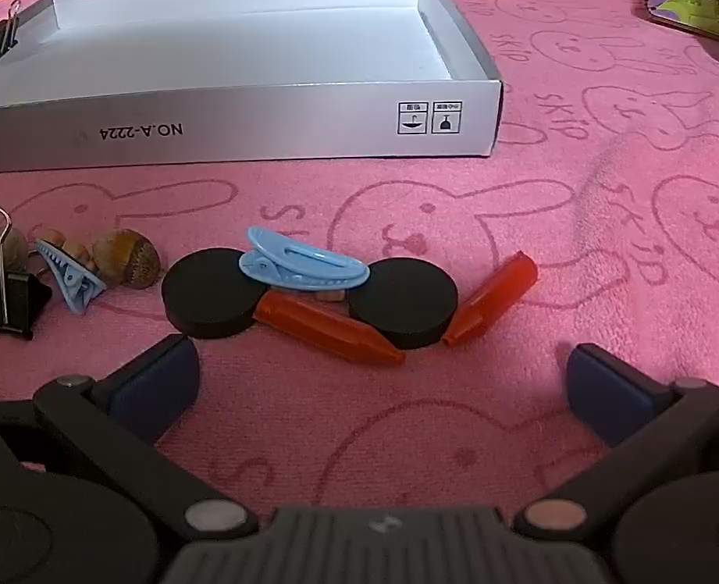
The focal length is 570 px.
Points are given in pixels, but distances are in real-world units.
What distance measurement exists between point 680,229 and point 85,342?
0.221 metres

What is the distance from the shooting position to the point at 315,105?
22.2 centimetres

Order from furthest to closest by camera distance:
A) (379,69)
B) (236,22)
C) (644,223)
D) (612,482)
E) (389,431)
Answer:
(236,22)
(379,69)
(644,223)
(389,431)
(612,482)

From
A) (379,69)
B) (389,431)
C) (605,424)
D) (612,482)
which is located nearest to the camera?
(612,482)

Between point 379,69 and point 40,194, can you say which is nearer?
point 40,194

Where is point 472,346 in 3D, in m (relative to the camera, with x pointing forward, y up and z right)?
(0.168, -0.016, 0.033)

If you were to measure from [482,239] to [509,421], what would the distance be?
0.258 feet

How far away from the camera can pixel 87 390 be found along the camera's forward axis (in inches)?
3.60

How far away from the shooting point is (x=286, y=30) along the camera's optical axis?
35.8 cm

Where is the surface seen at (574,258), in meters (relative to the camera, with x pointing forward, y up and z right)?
(0.196, 0.010, 0.075)

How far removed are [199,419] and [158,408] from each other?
0.115ft

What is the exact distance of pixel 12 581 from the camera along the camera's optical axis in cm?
4.6

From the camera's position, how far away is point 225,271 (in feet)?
0.587

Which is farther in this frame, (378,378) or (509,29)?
(509,29)

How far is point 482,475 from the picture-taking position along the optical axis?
0.138 metres

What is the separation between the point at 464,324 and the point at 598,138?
15.5cm

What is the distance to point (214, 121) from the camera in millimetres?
223

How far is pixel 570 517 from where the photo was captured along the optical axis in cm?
6.0

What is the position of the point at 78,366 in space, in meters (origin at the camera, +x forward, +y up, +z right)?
(0.160, -0.025, -0.084)

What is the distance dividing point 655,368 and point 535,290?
0.156 ft

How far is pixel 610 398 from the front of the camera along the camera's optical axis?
4.53 inches

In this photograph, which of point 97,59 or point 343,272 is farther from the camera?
point 97,59

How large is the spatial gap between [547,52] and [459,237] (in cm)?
22.1
